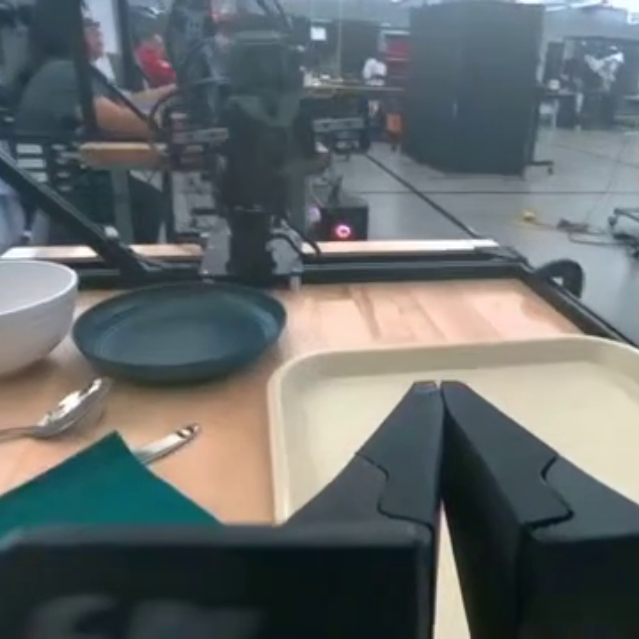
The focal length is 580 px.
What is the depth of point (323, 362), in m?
0.510
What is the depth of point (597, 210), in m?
4.464
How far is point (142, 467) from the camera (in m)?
0.381
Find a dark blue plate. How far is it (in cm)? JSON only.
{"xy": [174, 334], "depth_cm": 57.5}
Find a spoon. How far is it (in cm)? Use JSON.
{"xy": [75, 414], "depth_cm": 42.3}
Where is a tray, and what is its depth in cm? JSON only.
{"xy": [636, 426], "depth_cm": 46.7}
